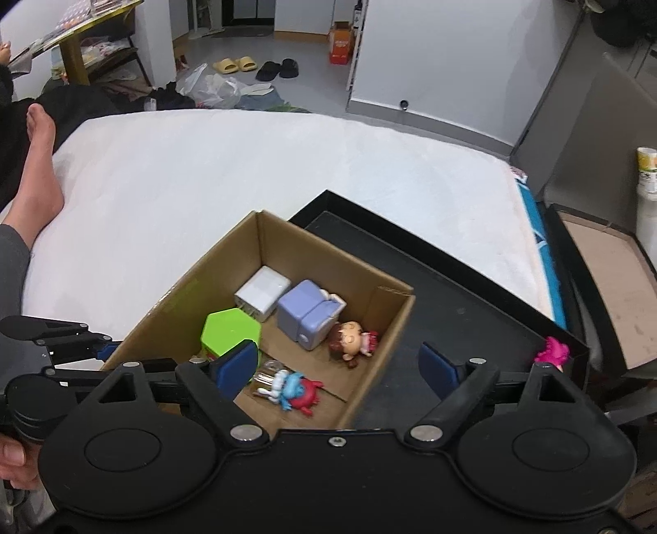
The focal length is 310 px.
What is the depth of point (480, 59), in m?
1.03
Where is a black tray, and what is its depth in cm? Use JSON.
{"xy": [464, 314], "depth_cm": 33.5}
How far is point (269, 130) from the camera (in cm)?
48.7
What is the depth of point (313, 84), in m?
1.53
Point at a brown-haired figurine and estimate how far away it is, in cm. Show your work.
Position in the image: (348, 340)
Opposite edges: (342, 358), (360, 325)
Apparent size = √((360 - 342)² + (358 - 325)²) = 38 px
Real size ≈ 3.5 cm
Depth = focal length · real size / apparent size = 310 · 3.5 / 38 = 28.6 cm
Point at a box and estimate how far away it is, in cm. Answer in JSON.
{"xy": [341, 37], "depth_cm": 157.9}
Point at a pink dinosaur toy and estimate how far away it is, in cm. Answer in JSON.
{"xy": [555, 353], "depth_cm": 28.5}
